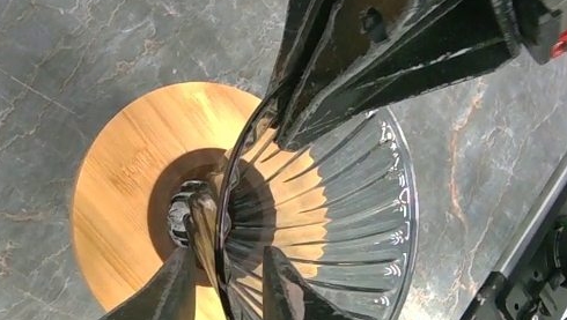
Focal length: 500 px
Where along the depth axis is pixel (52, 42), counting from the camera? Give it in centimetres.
It's roughly 28.0 centimetres from the lens.
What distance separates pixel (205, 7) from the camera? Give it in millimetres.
Depth: 337 millimetres.
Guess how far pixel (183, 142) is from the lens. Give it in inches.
The depth is 8.4 inches.
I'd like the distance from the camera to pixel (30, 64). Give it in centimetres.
The camera is 27.2 centimetres from pixel (30, 64).
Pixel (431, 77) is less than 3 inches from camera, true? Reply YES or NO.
NO.
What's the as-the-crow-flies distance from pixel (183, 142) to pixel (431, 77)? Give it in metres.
Roughly 0.104 metres in a straight line.
